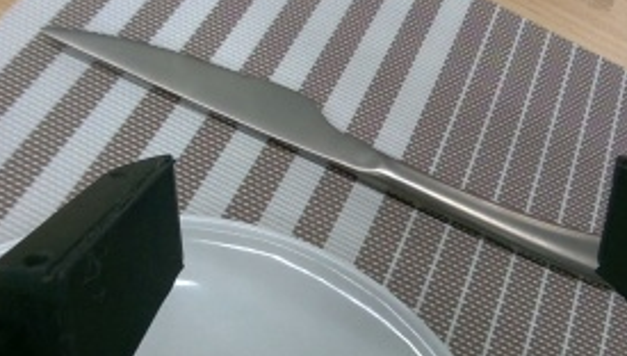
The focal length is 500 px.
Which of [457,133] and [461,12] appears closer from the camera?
[457,133]

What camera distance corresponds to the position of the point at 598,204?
18.3 cm

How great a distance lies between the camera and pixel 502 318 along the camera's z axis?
0.164 m

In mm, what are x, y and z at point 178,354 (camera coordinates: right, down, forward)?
(-37, 49, 144)

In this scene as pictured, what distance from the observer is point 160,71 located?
17.4cm

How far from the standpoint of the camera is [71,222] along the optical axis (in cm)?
7.3

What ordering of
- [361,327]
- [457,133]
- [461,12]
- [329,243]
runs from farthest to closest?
1. [461,12]
2. [457,133]
3. [329,243]
4. [361,327]

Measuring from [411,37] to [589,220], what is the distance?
3.89 inches

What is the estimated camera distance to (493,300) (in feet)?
0.542

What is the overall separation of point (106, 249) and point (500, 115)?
16.1cm

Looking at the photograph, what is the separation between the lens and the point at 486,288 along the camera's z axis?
0.166 meters

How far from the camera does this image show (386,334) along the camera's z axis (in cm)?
14.1

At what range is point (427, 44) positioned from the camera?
19.8 centimetres

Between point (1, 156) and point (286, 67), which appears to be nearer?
point (1, 156)

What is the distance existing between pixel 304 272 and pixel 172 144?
6.5 cm

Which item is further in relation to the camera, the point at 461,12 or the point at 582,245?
the point at 461,12

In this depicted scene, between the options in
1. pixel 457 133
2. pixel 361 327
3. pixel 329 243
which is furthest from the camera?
pixel 457 133

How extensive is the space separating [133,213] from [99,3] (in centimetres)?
13.8

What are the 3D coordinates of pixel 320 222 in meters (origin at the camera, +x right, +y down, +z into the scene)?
(0.003, 0.015, 0.167)

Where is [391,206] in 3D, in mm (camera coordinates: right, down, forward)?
(27, 10, 172)

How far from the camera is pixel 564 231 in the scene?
17.4 cm

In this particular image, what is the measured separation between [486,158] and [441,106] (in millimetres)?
27

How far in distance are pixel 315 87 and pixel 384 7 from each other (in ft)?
0.165
